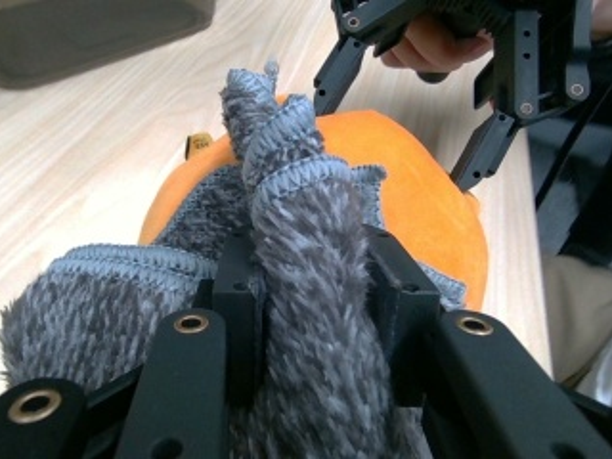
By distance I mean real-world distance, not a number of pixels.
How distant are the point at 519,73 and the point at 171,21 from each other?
0.965 ft

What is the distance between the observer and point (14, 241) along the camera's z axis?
20.1 cm

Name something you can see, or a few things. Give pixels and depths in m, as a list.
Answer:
- orange plush ball (417,192): 0.145 m

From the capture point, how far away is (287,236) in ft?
0.259

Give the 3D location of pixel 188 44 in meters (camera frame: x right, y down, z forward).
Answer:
(-0.100, -0.156, 0.343)

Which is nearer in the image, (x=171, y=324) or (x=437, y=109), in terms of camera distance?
(x=171, y=324)

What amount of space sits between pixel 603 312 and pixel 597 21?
0.219 metres

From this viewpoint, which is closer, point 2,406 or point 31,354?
point 2,406

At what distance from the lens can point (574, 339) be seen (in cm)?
33.9

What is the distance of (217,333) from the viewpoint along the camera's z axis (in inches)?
2.64

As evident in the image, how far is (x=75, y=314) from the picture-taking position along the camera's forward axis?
0.260 ft

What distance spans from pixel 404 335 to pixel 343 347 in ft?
0.040

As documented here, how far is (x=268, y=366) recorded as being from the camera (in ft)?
0.253

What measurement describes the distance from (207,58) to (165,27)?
0.055 m

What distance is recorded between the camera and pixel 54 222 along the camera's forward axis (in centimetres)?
21.3

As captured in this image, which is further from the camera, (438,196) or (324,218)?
(438,196)

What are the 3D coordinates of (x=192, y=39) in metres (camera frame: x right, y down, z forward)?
(-0.099, -0.164, 0.350)

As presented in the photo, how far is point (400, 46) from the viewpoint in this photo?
244 mm
